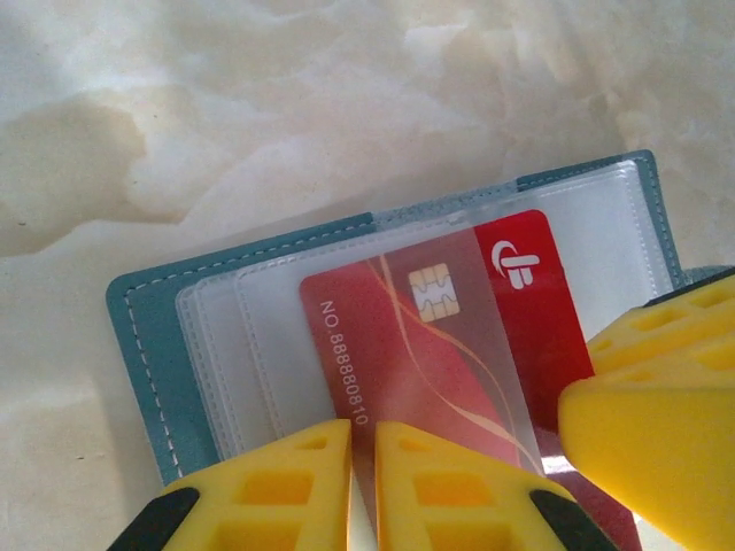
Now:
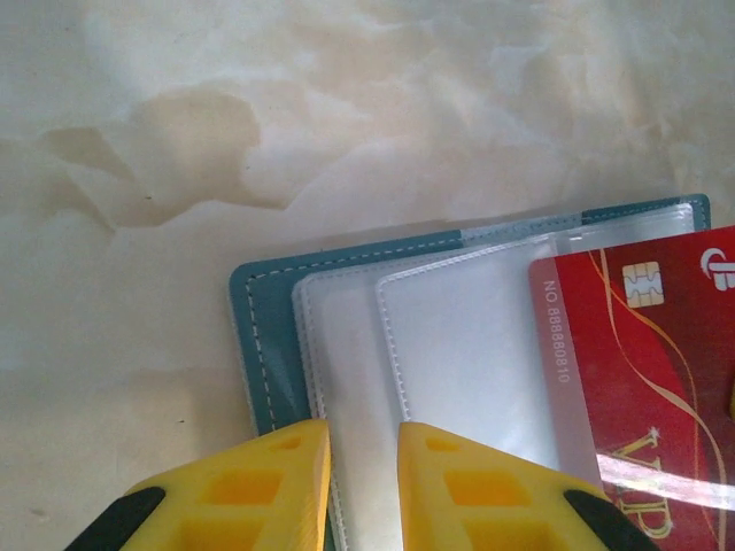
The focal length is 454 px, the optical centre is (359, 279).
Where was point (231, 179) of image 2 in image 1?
[116, 196]
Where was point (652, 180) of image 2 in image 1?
[601, 154]
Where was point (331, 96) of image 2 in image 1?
[224, 98]
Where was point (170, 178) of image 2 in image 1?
[46, 201]
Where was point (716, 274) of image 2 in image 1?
moved
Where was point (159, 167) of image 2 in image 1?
[31, 190]
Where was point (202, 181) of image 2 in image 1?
[83, 201]
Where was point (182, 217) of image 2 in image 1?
[63, 241]
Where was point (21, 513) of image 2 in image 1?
out of view
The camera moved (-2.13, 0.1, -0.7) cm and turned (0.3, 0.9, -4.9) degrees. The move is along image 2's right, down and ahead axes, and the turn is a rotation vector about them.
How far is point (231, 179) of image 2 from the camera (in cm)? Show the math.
In image 1: (116, 196)
Lens distortion: small
Without the rotation = (116, 196) rotated by (-0.3, -0.9, 4.9) degrees = (115, 177)
Disparity in x = 115 - 231 = -116 px
Pixels from centre = 115 - 359 = -244 px
Depth = (focal length · move right - pixels from centre · move ahead) / disparity = (454 · (-2.13) - (-244) · (-0.7)) / (-116) = (-967.02 - 170.8) / (-116) = -1137.82 / (-116) = 9.8 cm
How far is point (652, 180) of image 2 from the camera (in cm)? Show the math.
In image 1: (601, 154)
Lens distortion: small
Without the rotation = (601, 154) rotated by (-0.3, -0.9, 4.9) degrees = (601, 178)
Disparity in x = 601 - 652 = -51 px
Pixels from centre = 601 - 359 = 242 px
Depth = (focal length · move right - pixels from centre · move ahead) / disparity = (454 · (-2.13) - 242 · (-0.7)) / (-51) = (-967.02 - (-169.4)) / (-51) = -797.62 / (-51) = 15.6 cm
